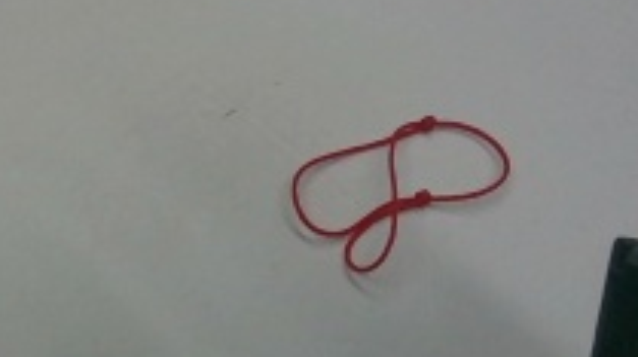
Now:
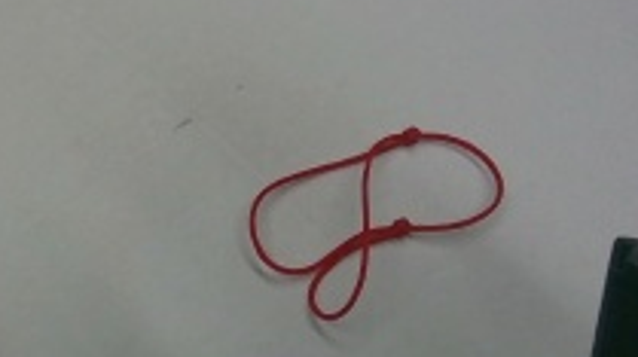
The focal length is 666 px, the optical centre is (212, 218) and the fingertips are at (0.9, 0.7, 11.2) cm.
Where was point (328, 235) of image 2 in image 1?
[360, 204]
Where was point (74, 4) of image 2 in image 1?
[126, 12]
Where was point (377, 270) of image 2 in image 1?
[403, 232]
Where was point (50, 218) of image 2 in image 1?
[113, 192]
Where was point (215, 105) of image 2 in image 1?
[256, 98]
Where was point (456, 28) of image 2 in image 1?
[464, 35]
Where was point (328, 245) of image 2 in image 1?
[360, 212]
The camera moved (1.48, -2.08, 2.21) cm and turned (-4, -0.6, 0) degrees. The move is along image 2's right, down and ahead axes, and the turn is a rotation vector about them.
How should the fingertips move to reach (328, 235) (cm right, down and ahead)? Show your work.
Same point in image 1: (360, 204)
Lens distortion: small
With the camera's turn undone = (360, 204) rotated by (4, 0.6, 0) degrees = (368, 157)
Shift in y = 157 − 235 = -78 px
Pixels from centre = 157 − 218 = -61 px
Depth = (focal length × move down − pixels from centre × move ahead) / shift = (666 × (-2.08) − (-61) × 2.21) / (-78) = (-1385.28 − (-134.81)) / (-78) = -1250.47 / (-78) = 16.0 cm
Right of the camera = (x − centre x) × depth / focal length = (328 − 212) × 16.0 / 666 = 2.8 cm
Down from the camera = (y − centre y) × depth / focal length = (235 − 218) × 16.0 / 666 = 0.4 cm
Offset = (right, down, depth) − fingertips = (2.8, 0.4, 16.0) − (0.9, 0.7, 11.2) = (1.9, -0.3, 4.8) cm
Would the fingertips close on that exact spot? no
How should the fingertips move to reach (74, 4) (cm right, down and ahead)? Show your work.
Same point in image 1: (126, 12)
Lens distortion: small
With the camera's turn undone = (126, 12) rotated by (4, 0.6, 0) degrees = (131, -40)
Shift in x = 131 − 74 = 57 px
Pixels from centre = 131 − 212 = -81 px
Depth = (focal length × move right − pixels from centre × move ahead) / shift = (666 × 1.48 − (-81) × 2.21) / 57 = (985.68 − (-179.01)) / 57 = 1164.69 / 57 = 20.4 cm
Right of the camera = (x − centre x) × depth / focal length = (74 − 212) × 20.4 / 666 = -4.2 cm
Down from the camera = (y − centre y) × depth / focal length = (4 − 218) × 20.4 / 666 = -6.6 cm
Offset = (right, down, depth) − fingertips = (-4.2, -6.6, 20.4) − (0.9, 0.7, 11.2) = (-5.1, -7.3, 9.2) cm
Would the fingertips close on that exact spot? no
